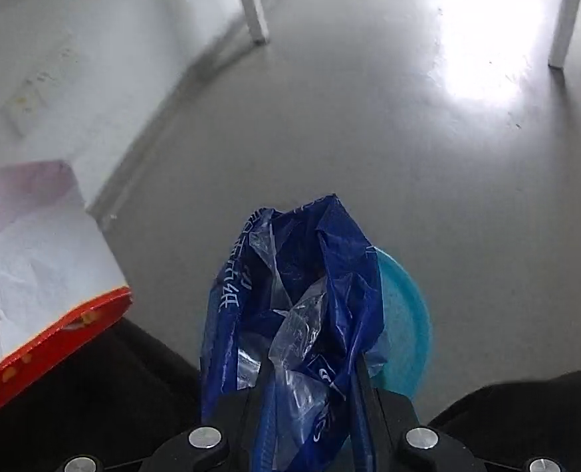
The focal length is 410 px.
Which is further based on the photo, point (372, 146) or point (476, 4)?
point (476, 4)

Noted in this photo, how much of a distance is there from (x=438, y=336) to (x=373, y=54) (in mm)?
927

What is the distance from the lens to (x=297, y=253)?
0.463 ft

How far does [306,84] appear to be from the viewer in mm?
1164

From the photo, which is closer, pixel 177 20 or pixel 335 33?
pixel 177 20

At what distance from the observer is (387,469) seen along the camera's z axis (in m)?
0.068

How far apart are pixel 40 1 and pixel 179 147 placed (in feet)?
1.873

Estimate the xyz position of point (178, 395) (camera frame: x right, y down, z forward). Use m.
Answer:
(-0.129, 0.178, 0.427)

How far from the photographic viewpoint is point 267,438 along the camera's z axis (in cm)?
8.2

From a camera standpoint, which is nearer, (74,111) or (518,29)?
(74,111)

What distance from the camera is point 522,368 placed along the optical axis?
608mm

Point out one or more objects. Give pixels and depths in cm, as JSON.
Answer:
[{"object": "blue plastic bag", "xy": [294, 322], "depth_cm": 12.3}]

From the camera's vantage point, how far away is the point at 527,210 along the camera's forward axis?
786 mm

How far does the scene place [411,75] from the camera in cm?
111.2

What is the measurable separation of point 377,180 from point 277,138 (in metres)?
0.299

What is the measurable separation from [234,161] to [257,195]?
0.467 ft

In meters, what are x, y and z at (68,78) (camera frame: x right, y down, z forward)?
(-0.506, -0.363, 0.782)

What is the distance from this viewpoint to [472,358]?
64.2 cm
